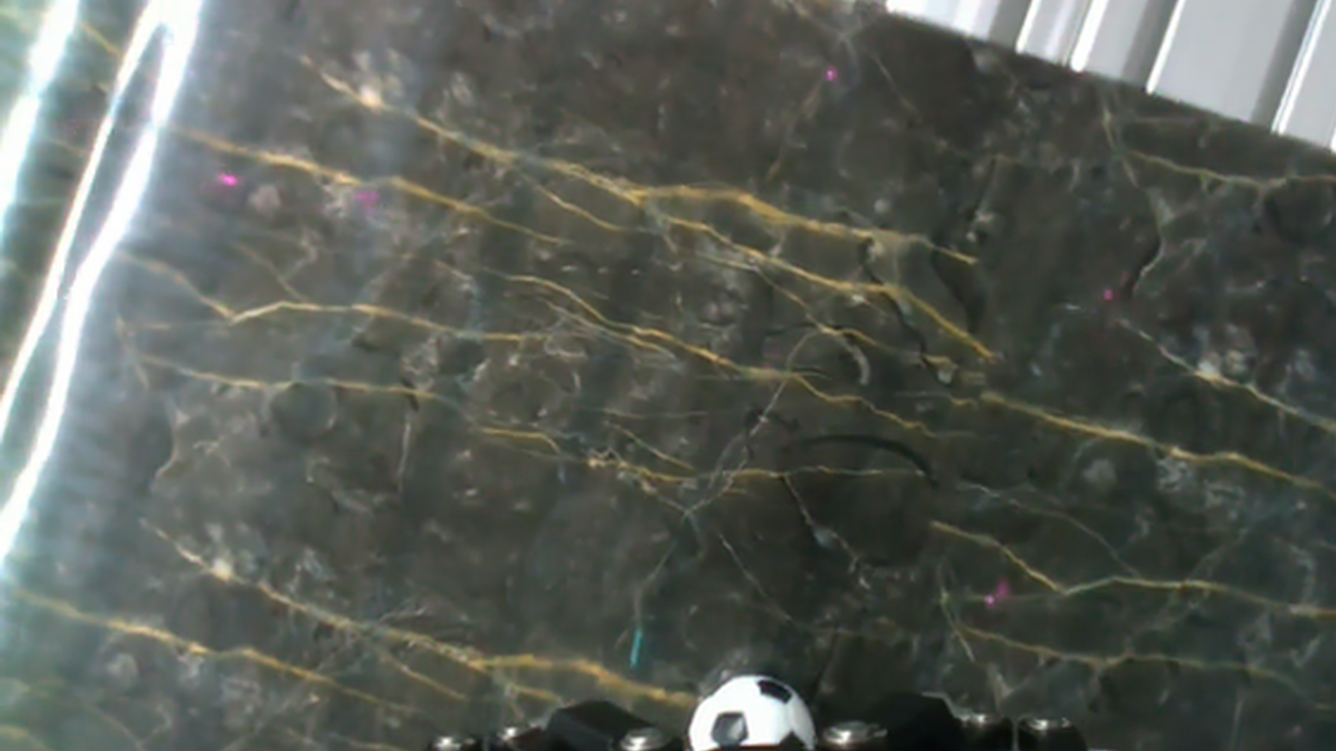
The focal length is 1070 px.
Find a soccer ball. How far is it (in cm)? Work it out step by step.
Location: (752, 716)
Opposite edges: (694, 714), (808, 712)
Size in the image = sqrt((808 - 694)^2 + (714 - 712)^2) = 114 px
True size: about 3.2 cm
Distance = focal length * true size / size in the image = 1070 * 3.2 / 114 = 30.0 cm
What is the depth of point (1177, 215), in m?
0.313
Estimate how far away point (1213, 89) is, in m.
0.315
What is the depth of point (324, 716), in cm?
32.4
